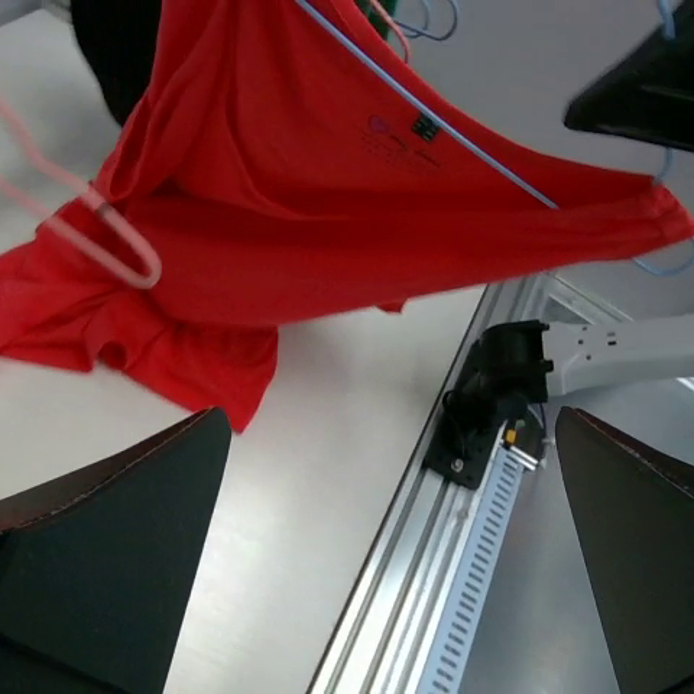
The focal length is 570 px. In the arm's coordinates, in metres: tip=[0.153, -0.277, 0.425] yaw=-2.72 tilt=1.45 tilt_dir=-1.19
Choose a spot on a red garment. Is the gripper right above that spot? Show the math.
Red garment: pixel (272, 169)
Spot straight below the gripper: (216, 617)
Offset right in the picture ≈ -0.032 m (as if seen from straight overhead; perspective puts the point's pixel right of the landing spot)
Offset up in the picture ≈ 0.258 m
Picture right, in the arm's axes = (cos(yaw), sin(yaw)) = (cos(-2.72), sin(-2.72)) = (-0.912, -0.409)
Picture up, in the arm's axes = (-sin(yaw), cos(yaw)) = (0.409, -0.912)
Move = offset right × picture right + offset up × picture up = -0.032 × (-0.912, -0.409) + 0.258 × (0.409, -0.912) = (0.135, -0.222) m
New position = tip + move = (0.153, -0.277) + (0.135, -0.222) = (0.288, -0.499) m
Distance to move = √(0.135² + (-0.222)²) = 0.260 m
Lined up (within 0.02 m)? 0.260 ≥ 0.02, so no
